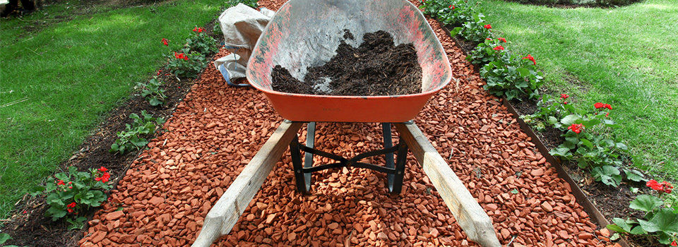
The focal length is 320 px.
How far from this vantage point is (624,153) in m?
2.35

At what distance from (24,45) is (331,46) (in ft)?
15.1

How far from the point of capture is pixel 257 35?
3330mm

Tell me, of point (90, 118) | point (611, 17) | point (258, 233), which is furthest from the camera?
point (611, 17)

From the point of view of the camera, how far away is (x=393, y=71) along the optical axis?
2305mm

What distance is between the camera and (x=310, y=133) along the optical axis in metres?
2.36

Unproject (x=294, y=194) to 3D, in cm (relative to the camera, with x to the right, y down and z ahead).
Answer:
(-32, 50, 222)

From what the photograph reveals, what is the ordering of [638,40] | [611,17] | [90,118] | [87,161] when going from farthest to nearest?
[611,17], [638,40], [90,118], [87,161]

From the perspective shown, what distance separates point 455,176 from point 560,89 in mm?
2472

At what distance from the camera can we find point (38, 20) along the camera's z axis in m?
5.35

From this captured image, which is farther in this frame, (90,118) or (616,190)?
(90,118)

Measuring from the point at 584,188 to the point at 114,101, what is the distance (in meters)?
4.17

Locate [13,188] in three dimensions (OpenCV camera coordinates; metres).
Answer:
(-2.33, 0.47, 2.26)

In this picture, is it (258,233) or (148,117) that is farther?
(148,117)

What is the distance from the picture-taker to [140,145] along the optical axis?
2.62 meters

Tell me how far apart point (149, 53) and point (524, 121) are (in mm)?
4382

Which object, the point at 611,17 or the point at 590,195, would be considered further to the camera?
the point at 611,17

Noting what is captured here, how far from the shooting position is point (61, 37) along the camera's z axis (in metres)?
4.63

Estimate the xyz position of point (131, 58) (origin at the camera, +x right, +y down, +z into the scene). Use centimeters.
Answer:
(-263, -82, 398)

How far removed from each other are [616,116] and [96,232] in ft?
13.4

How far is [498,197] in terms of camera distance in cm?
221

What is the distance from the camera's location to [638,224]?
1875 mm

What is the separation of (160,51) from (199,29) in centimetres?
61
